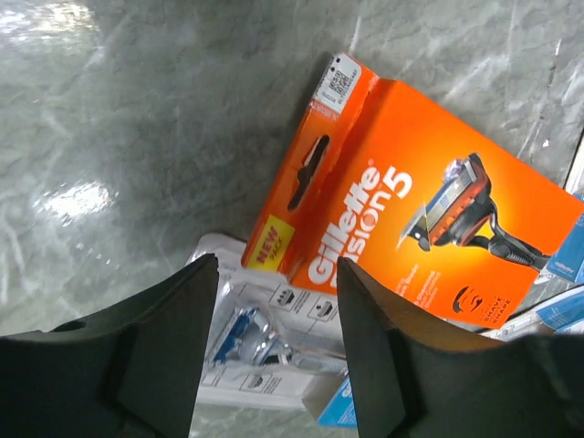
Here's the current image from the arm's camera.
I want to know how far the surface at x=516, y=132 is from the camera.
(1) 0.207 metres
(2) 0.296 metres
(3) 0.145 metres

(1)

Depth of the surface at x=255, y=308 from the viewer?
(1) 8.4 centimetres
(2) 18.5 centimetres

(2)

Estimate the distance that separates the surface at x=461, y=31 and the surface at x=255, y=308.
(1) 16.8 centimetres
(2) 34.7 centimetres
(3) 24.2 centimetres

(1)

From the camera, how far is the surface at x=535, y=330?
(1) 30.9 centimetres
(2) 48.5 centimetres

(1)

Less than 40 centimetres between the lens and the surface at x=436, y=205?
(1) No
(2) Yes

(2)

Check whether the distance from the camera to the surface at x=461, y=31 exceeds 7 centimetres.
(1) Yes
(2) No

(1)

